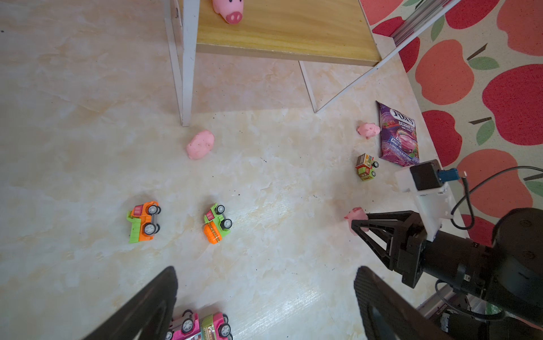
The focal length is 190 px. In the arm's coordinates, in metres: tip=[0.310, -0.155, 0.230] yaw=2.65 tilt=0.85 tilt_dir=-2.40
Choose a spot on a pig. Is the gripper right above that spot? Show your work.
Pig: at (355, 214)
Going straight down, the gripper lands at: (214, 247)
Gap right in the picture ~ 0.240 m
Gap up in the picture ~ 0.049 m
Picture right, in the arm's axes = (cos(yaw), sin(yaw)) = (cos(2.65), sin(2.65)) = (-0.882, 0.472)
Picture up, in the arm's axes = (-sin(yaw), cos(yaw)) = (-0.472, -0.882)
Move = gap right * picture right + gap up * picture up = 0.240 * (-0.882, 0.472) + 0.049 * (-0.472, -0.882) = (-0.235, 0.070) m
Target = tip + move = (0.310, -0.155) + (-0.235, 0.070) = (0.075, -0.085) m
Distance to move = sqrt((-0.235)**2 + 0.070**2) = 0.245 m
Lined up (within 0.02 m)? 0.245 >= 0.02, so no
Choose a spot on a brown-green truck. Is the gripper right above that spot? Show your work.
Brown-green truck: at (365, 166)
Going straight down, the gripper lands at: (214, 247)
Gap right in the picture ~ 0.314 m
Gap up in the picture ~ 0.151 m
Picture right, in the arm's axes = (cos(yaw), sin(yaw)) = (cos(2.65), sin(2.65)) = (-0.882, 0.472)
Picture up, in the arm's axes = (-sin(yaw), cos(yaw)) = (-0.472, -0.882)
Move = gap right * picture right + gap up * picture up = 0.314 * (-0.882, 0.472) + 0.151 * (-0.472, -0.882) = (-0.348, 0.015) m
Target = tip + move = (0.310, -0.155) + (-0.348, 0.015) = (-0.038, -0.140) m
Distance to move = sqrt((-0.348)**2 + 0.015**2) = 0.348 m
Lined up (within 0.02 m)? 0.348 >= 0.02, so no
